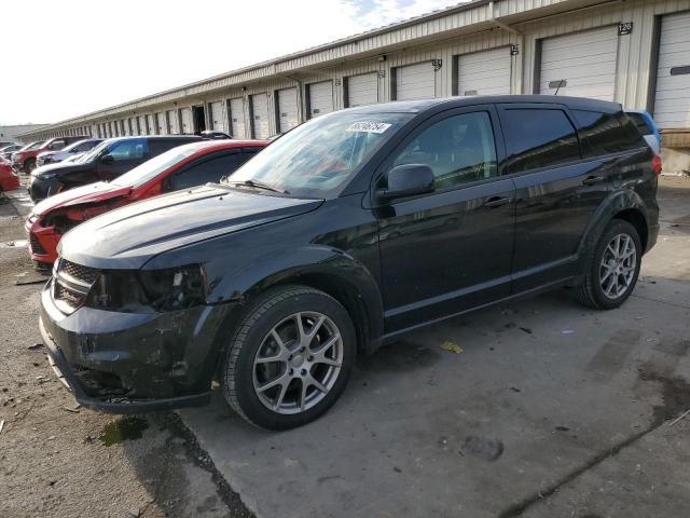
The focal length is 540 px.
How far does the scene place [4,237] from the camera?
9.60 meters

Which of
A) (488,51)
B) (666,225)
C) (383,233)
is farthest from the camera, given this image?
(488,51)

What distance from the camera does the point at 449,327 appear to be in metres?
4.37

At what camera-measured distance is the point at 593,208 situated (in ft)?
14.0

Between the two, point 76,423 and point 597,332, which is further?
point 597,332

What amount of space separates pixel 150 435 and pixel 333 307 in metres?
1.24

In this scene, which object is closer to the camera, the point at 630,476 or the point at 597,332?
the point at 630,476

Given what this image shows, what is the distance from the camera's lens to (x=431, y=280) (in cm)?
339

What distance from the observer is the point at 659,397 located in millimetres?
3209

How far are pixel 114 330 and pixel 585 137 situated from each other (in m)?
3.69

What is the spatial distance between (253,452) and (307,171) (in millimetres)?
1740

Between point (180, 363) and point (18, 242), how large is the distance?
8.04m

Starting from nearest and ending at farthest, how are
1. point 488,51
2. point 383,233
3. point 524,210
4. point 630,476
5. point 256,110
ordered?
1. point 630,476
2. point 383,233
3. point 524,210
4. point 488,51
5. point 256,110

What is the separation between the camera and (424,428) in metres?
2.96

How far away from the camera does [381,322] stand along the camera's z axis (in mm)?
3227

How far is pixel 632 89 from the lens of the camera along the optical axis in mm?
11711

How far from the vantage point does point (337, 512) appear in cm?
234

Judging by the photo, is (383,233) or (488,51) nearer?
(383,233)

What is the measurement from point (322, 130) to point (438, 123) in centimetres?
86

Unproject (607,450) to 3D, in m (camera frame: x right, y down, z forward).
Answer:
(1.31, 0.95, 2.70)

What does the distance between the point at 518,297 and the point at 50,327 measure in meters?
3.01

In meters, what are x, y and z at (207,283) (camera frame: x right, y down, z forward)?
(-0.66, 0.12, 2.60)

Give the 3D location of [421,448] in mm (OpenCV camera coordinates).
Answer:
(390, 970, 2779)
